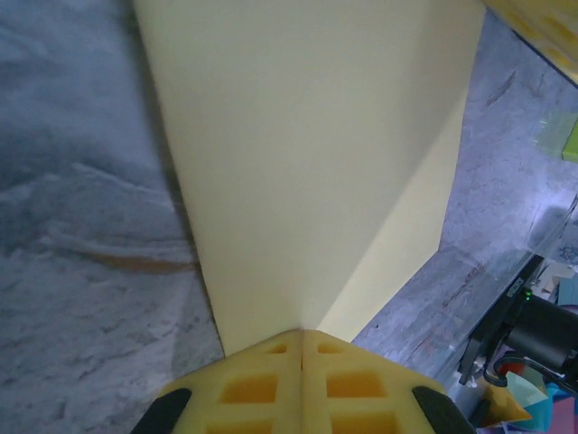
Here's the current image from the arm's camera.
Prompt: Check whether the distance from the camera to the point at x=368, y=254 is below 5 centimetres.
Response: Nope

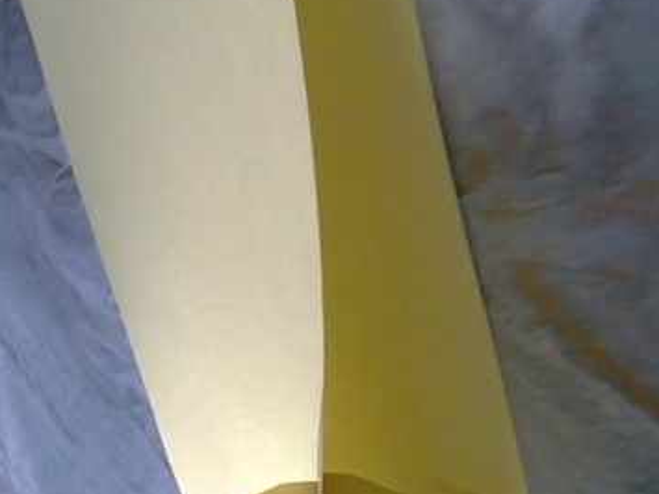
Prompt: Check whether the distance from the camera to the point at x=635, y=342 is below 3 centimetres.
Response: Nope

